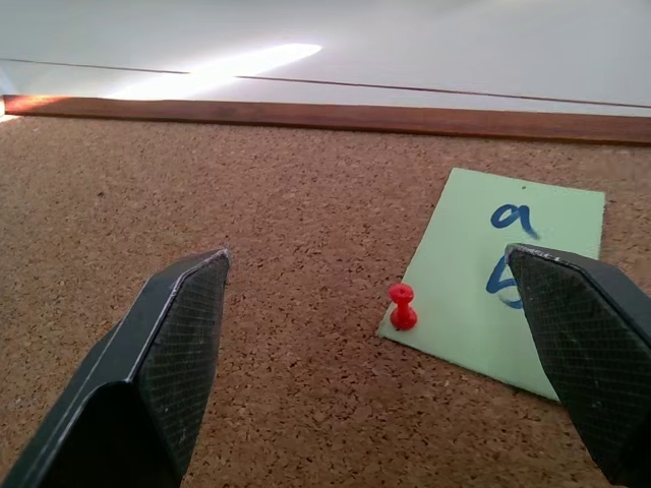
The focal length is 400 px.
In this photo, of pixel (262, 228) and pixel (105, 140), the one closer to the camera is pixel (262, 228).
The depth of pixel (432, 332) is 115 mm.
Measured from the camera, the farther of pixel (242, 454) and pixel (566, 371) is pixel (242, 454).
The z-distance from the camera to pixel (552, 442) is 94 mm.
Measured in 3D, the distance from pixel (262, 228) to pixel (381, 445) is 85 mm.
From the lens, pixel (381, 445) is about 98 mm away.
